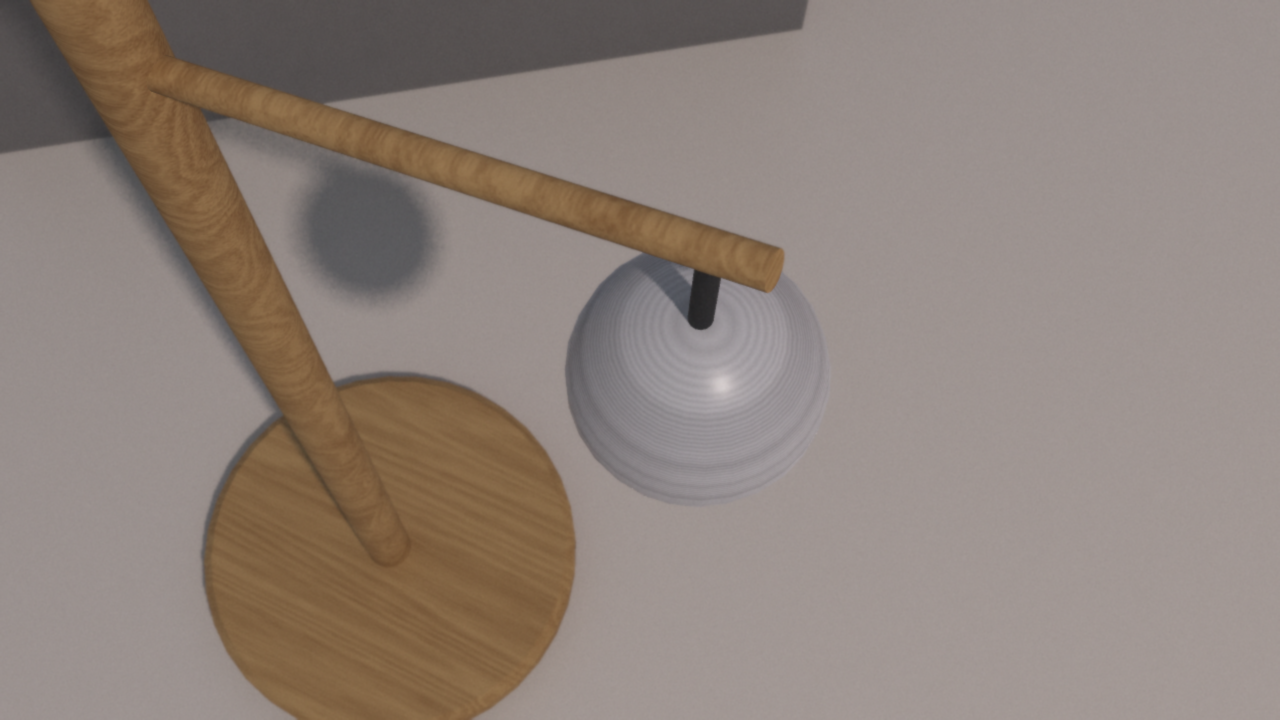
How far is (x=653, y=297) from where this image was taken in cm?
20.0

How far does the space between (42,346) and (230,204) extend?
0.294m

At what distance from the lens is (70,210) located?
52.6 centimetres

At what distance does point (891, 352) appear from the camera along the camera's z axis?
51.3cm

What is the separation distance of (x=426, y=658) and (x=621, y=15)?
0.230m

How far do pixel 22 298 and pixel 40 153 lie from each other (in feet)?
0.183

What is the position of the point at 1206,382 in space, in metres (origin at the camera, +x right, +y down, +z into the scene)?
(0.192, 0.008, 0.512)

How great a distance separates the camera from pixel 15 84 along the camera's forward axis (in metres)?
0.497

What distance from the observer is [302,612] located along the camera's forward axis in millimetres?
463

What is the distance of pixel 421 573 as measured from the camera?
18.43 inches

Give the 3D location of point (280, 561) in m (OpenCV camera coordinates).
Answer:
(-0.112, 0.063, 0.469)

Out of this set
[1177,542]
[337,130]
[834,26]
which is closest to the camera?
[337,130]

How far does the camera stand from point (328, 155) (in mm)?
536

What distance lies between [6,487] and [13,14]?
15.0cm

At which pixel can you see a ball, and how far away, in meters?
(695, 384), 0.196 meters

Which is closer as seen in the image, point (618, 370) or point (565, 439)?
point (618, 370)

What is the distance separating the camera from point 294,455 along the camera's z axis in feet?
1.578

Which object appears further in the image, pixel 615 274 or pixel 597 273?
pixel 597 273
